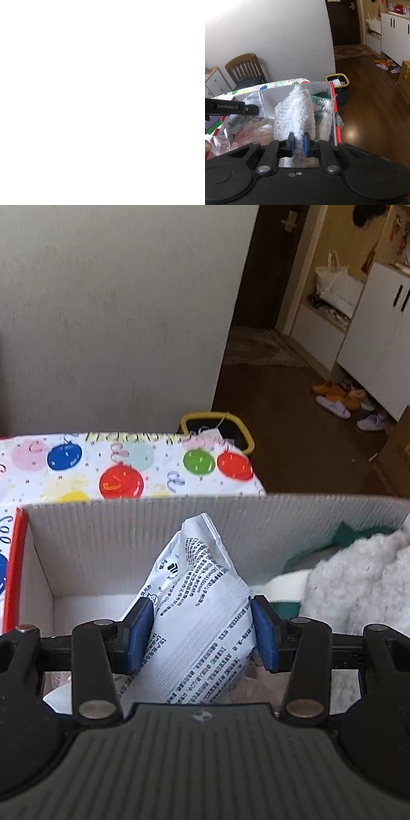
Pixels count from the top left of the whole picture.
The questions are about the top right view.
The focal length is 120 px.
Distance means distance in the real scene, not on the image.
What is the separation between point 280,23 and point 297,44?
26.2 cm

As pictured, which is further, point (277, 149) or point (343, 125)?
point (343, 125)

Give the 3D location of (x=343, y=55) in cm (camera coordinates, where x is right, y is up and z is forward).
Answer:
(73.1, 93.6, 214.4)

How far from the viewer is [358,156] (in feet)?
0.242

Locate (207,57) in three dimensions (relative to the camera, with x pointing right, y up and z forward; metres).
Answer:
(-1.133, 0.543, 0.902)

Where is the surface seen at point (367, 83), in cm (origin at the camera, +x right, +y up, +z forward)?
(85.1, 27.9, 148.7)

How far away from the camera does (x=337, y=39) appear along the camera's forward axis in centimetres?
236.3

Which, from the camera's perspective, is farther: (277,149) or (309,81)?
(309,81)

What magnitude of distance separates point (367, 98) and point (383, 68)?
840mm

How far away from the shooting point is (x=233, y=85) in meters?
1.245

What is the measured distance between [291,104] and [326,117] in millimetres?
61

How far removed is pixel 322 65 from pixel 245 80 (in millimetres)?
825

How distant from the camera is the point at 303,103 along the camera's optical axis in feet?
0.482

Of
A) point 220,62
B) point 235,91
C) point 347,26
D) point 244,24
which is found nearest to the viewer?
point 235,91

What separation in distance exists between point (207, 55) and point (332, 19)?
2.362 metres

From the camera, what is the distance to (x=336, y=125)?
0.543 feet

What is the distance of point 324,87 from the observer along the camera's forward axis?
25.9cm

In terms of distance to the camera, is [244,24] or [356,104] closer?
[244,24]

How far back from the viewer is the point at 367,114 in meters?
1.146

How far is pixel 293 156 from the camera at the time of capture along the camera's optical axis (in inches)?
4.43

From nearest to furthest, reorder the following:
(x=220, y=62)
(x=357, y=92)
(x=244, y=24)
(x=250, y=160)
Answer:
(x=250, y=160) → (x=244, y=24) → (x=220, y=62) → (x=357, y=92)

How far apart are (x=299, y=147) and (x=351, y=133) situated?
1.036 metres

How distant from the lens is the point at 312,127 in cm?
13.6
